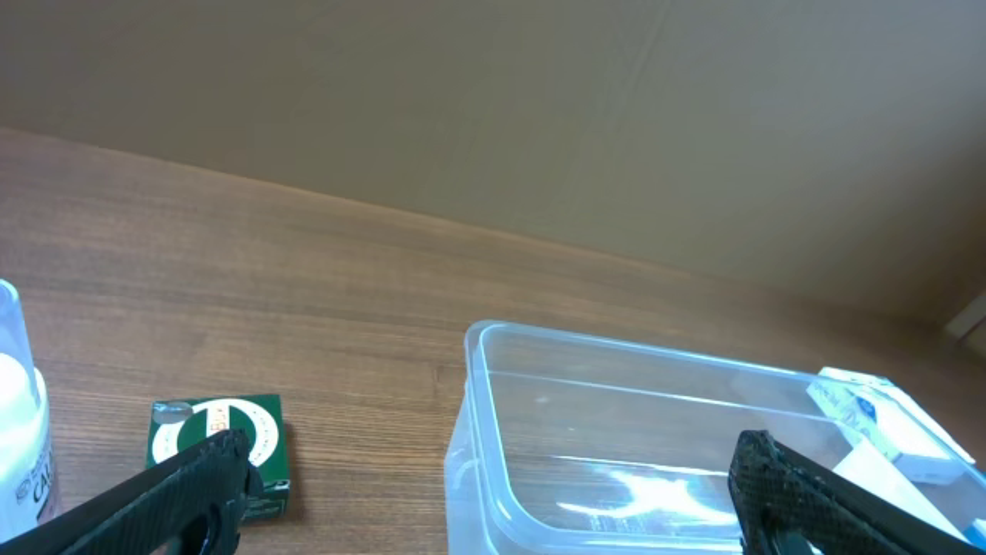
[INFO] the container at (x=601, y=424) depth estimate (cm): 33.8
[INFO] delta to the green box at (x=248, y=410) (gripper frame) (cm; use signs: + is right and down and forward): (-13.2, 11.0, 13.8)
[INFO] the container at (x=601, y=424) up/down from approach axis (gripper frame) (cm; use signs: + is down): 16.6
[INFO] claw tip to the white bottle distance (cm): 15.9
